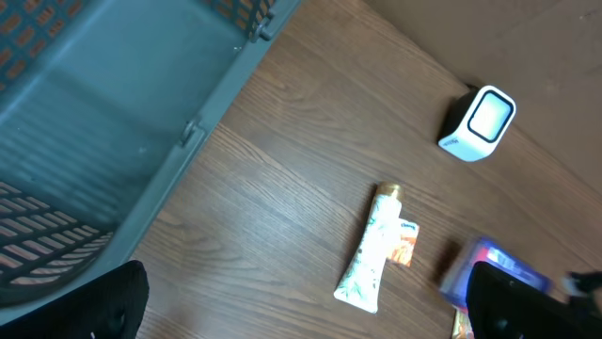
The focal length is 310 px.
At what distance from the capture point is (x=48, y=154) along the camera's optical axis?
407 mm

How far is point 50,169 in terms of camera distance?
0.405 m

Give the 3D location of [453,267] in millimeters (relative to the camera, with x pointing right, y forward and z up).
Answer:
(273, 548, -176)

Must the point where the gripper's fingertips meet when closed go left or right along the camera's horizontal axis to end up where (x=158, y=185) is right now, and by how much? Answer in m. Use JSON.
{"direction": "left", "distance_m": 0.097}

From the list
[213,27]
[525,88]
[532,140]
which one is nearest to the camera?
[213,27]

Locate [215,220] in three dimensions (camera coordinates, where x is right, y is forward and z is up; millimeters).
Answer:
(-133, 470, -78)

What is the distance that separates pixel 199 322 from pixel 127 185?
223 mm

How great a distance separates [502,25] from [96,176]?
2.253 feet

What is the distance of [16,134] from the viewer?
0.400 metres

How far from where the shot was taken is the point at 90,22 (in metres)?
0.433

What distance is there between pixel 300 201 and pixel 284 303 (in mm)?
163

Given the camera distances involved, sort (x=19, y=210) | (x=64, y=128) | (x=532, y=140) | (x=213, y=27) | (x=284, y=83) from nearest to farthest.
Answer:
(x=19, y=210) < (x=64, y=128) < (x=213, y=27) < (x=284, y=83) < (x=532, y=140)

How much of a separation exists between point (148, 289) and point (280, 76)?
48.9 centimetres

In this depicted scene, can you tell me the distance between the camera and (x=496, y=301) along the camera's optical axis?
75mm

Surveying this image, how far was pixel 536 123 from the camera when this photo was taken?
649 millimetres

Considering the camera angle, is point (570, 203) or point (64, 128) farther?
point (570, 203)

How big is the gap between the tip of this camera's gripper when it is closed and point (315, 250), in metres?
0.428

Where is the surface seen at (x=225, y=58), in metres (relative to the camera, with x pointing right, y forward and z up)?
(-0.122, 0.483, 0.177)

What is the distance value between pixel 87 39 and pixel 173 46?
0.377ft

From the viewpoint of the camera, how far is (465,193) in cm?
61.7

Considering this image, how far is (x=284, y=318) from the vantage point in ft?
1.575

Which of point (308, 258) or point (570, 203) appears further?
point (570, 203)

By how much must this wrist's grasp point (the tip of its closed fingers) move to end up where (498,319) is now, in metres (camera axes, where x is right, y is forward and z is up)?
(0.050, -0.020, -0.004)

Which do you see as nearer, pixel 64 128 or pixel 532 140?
pixel 64 128

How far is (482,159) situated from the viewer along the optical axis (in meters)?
0.642

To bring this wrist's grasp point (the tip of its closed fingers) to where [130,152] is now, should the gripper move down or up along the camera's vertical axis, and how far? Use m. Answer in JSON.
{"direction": "up", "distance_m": 0.060}

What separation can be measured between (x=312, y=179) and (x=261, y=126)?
0.406 ft
